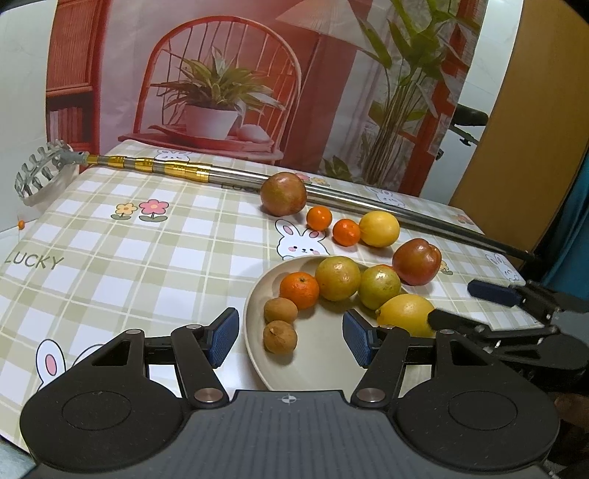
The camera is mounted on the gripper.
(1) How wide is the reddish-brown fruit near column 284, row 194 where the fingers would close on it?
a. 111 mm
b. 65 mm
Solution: b
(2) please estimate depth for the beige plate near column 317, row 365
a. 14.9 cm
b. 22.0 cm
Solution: b
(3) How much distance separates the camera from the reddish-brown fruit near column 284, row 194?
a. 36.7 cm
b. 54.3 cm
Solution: a
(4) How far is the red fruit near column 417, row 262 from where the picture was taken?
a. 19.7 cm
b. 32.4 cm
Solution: b
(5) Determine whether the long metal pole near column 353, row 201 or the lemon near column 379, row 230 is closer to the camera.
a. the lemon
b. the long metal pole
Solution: a
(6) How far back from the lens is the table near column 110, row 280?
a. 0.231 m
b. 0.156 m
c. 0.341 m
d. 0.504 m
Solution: a
